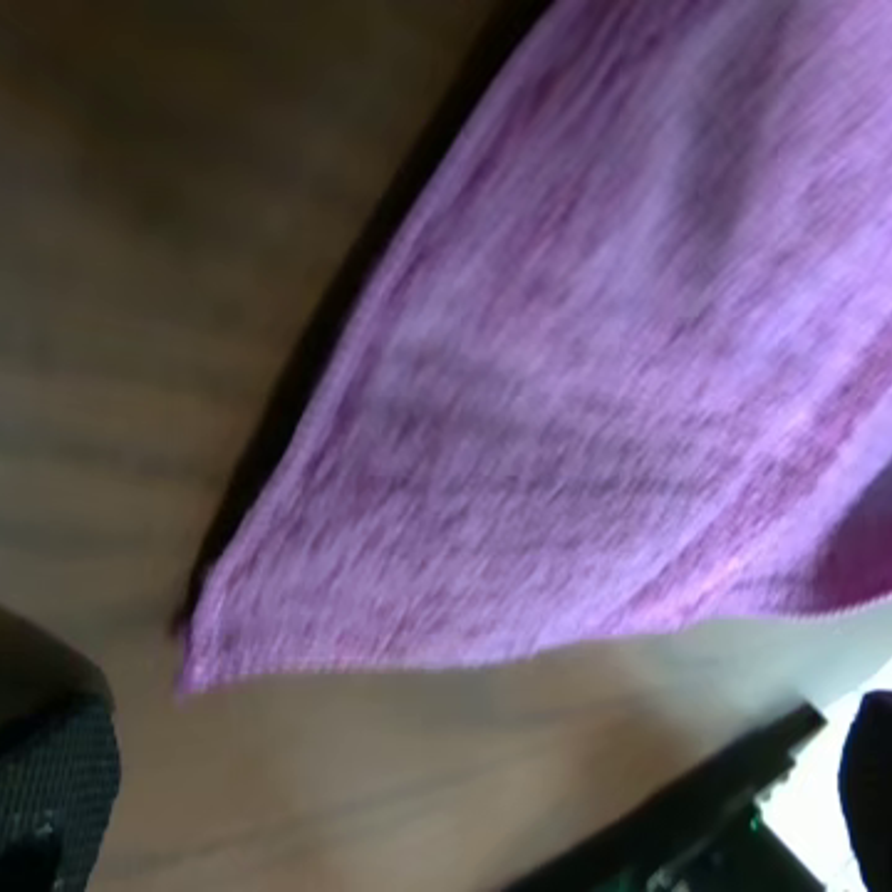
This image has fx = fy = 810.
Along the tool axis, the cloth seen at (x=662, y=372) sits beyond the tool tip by 4.7 cm.
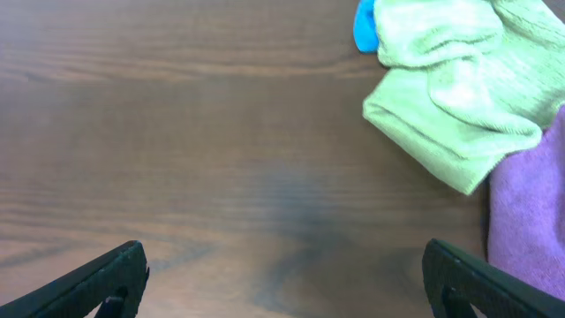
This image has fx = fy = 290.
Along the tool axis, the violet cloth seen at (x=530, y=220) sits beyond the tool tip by 8.6 cm.
